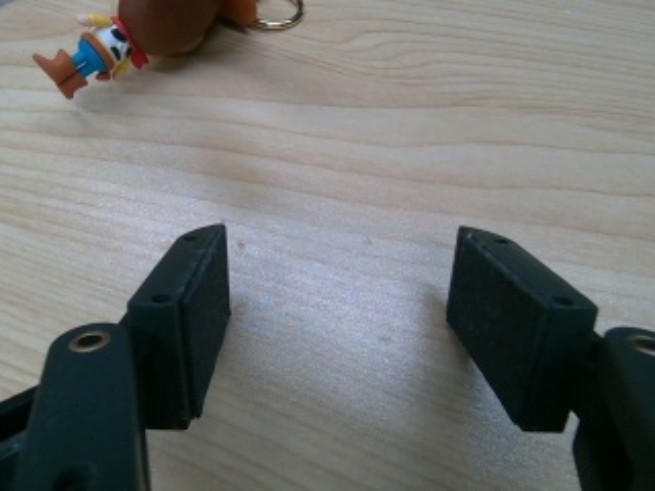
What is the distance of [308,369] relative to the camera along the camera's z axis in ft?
0.335

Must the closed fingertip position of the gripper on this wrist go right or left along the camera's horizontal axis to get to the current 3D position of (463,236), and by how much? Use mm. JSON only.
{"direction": "right", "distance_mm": 25}

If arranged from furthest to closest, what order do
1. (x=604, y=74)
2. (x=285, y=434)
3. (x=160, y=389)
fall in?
(x=604, y=74) > (x=285, y=434) > (x=160, y=389)

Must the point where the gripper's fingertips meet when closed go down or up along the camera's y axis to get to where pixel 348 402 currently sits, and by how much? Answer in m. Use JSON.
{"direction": "down", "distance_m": 0.026}

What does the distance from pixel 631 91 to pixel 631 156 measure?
30mm

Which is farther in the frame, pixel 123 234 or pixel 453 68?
pixel 453 68

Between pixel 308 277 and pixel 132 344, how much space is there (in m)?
0.055

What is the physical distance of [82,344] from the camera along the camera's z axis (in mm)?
62

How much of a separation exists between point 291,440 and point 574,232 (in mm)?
94

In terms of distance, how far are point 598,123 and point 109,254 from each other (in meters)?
0.153

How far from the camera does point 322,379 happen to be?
0.101 m

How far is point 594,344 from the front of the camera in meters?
0.069

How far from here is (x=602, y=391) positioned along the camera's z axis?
6.3 centimetres

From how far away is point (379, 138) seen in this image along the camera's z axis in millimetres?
138

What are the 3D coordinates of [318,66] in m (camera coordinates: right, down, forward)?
(-0.003, -0.061, 0.152)

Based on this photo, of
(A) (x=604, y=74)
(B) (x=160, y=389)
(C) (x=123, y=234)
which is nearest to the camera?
(B) (x=160, y=389)

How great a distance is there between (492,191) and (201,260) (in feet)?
0.291

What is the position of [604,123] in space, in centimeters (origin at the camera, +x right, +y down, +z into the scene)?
(8.9, -3.9, 14.7)

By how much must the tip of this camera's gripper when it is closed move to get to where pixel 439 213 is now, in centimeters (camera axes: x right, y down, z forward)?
(2.8, -1.7, 1.3)

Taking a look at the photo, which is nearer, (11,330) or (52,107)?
(11,330)

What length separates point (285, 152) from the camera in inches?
5.23

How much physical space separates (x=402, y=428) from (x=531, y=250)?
5.9cm

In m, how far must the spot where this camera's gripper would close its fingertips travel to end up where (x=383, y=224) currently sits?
0.022

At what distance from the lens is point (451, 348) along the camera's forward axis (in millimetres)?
107

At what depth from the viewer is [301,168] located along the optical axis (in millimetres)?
130

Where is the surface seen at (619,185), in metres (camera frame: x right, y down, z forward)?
(0.086, -0.018, 0.135)
